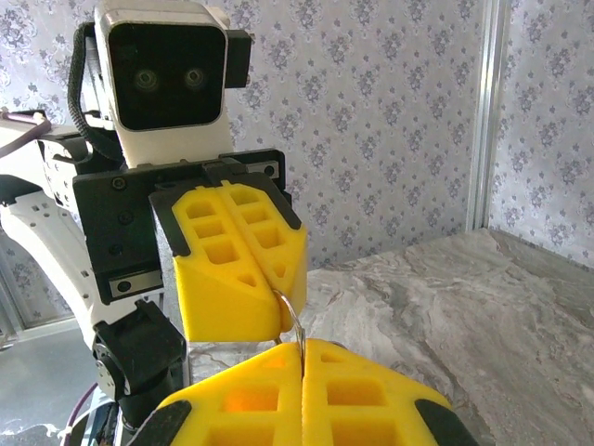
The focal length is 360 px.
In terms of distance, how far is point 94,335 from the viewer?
1.244ft

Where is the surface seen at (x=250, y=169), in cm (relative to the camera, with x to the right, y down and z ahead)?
(-2.5, -2.8, 18.8)

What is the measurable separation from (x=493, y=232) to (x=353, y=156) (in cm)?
38.4

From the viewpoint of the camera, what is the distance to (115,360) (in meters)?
0.37

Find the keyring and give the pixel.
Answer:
(294, 317)

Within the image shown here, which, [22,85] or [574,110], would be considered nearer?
[22,85]

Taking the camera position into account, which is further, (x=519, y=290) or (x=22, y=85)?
(x=519, y=290)

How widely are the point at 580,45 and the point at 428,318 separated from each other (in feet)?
1.79

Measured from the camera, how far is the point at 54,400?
49.2cm

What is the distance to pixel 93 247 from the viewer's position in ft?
0.50

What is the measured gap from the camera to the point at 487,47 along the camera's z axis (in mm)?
769

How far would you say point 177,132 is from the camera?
0.16 metres

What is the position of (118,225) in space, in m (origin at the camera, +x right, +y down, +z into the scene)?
(-0.077, 0.001, 0.154)

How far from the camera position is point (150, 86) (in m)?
0.14

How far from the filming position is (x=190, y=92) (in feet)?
0.48

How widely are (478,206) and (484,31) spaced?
1.297 feet

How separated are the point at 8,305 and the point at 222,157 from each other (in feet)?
2.24
